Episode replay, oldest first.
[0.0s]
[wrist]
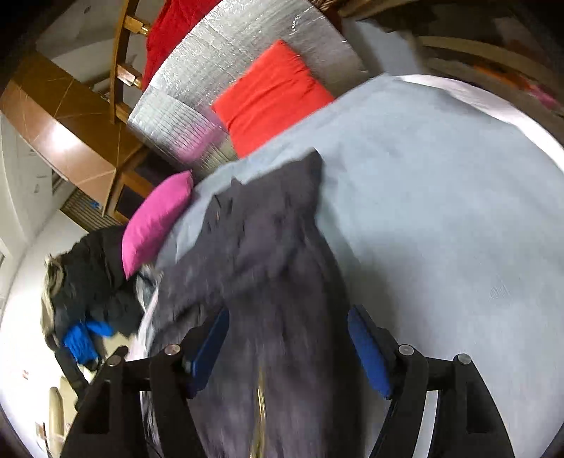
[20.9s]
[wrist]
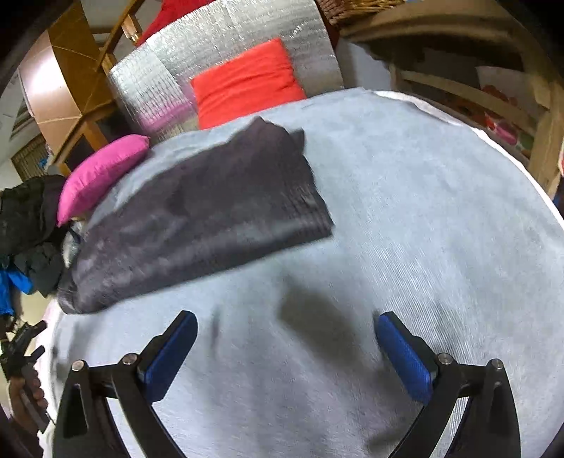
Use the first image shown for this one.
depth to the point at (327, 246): 23.2 centimeters
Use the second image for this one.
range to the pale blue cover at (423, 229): 15.6 centimeters
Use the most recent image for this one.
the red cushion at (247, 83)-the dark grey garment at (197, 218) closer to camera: the dark grey garment
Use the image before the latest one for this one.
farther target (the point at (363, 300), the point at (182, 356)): the point at (363, 300)
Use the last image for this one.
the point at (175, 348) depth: 8.3 centimeters
